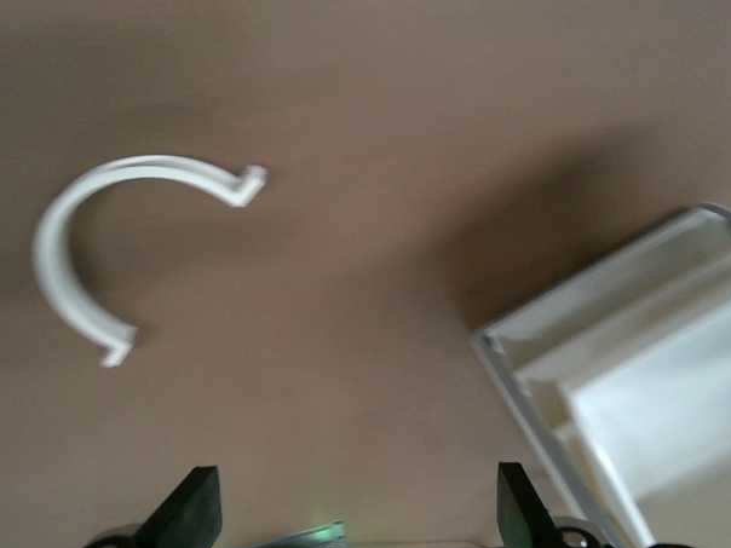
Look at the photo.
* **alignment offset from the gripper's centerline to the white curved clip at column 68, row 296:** left 22.3 centimeters, up 4.6 centimeters
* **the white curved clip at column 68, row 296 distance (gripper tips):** 28.8 centimeters
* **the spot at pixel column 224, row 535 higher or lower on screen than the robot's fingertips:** lower
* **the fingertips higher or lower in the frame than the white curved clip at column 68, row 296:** lower
